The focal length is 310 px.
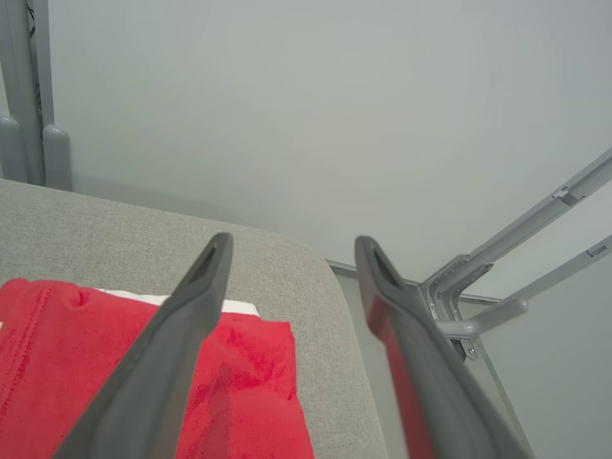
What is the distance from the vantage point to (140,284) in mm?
275

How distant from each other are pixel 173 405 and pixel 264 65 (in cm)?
50.8

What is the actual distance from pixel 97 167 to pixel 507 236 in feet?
3.206

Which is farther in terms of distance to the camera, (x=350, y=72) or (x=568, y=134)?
(x=568, y=134)

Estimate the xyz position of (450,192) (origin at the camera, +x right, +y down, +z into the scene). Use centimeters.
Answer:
(32.9, -8.6, 72.2)

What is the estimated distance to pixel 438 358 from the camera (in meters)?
0.069

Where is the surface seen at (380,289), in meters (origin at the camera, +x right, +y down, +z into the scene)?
(0.020, 0.016, 0.086)

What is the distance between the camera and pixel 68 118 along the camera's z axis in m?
0.499

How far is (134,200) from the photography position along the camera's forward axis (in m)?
0.641

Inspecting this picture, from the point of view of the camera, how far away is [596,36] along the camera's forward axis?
49.5 cm

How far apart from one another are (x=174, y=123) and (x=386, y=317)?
55.0 centimetres

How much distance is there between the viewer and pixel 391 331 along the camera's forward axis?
0.079 m

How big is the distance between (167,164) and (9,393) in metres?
0.507

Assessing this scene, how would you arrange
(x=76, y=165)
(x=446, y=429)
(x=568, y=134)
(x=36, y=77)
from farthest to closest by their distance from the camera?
(x=568, y=134) → (x=76, y=165) → (x=36, y=77) → (x=446, y=429)

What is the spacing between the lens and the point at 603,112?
605 mm

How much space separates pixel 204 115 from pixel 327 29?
23.9 cm

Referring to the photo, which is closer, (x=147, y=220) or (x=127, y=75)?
(x=147, y=220)

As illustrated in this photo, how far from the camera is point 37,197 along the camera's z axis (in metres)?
0.296

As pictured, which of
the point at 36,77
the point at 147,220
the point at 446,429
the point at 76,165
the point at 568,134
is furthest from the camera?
the point at 568,134

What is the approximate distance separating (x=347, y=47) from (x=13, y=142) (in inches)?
22.76

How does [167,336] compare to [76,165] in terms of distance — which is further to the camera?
[76,165]

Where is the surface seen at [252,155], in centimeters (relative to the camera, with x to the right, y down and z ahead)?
(-10.3, -14.2, 59.2)

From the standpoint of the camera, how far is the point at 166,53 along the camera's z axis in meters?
0.447
